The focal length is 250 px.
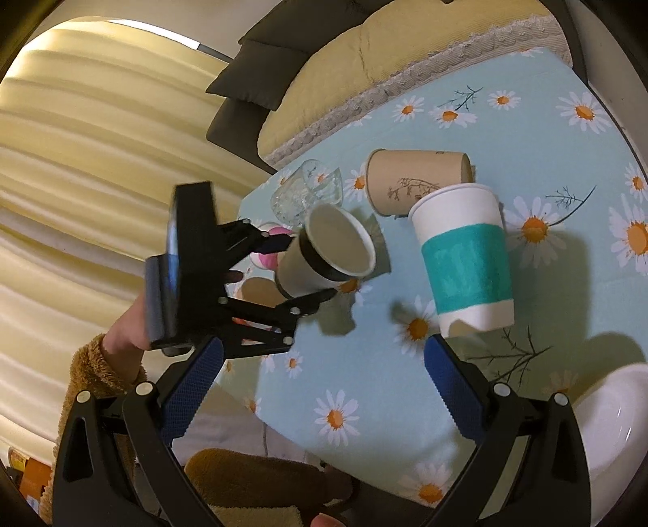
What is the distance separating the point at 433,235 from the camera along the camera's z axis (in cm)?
15.0

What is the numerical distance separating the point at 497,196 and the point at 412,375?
0.583 ft

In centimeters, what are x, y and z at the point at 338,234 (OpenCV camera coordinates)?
(1.6, -3.1, 22.2)

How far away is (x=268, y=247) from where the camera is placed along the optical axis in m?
0.259

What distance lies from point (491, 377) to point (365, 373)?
125 mm

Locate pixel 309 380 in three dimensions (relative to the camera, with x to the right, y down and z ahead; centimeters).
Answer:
(-1.4, 13.7, 28.5)

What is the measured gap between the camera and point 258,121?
35.30 inches

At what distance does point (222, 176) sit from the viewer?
1.091m

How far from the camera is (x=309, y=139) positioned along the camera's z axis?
0.773 m

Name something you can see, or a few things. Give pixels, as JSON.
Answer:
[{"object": "white bowl", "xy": [607, 429]}, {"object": "teal band", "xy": [465, 259]}]

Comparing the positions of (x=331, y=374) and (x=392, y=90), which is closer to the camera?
(x=331, y=374)

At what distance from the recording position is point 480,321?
12.2 cm

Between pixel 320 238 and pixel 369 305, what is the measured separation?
0.093 m

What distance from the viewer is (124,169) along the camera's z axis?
74.7 centimetres

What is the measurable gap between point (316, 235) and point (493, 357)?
0.574 feet

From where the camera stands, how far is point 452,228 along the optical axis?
13.8 centimetres

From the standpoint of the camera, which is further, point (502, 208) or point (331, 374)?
point (331, 374)
